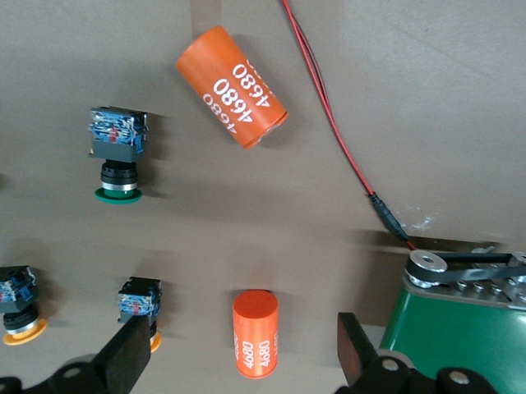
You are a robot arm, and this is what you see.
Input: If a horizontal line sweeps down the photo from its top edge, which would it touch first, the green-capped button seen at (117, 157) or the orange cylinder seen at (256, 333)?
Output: The green-capped button
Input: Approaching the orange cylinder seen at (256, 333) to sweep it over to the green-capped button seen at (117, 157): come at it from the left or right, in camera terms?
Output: Right
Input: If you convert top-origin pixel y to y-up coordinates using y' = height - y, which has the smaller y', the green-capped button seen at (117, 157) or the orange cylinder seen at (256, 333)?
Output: The orange cylinder
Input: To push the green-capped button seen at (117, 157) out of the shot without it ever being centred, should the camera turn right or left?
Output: Right
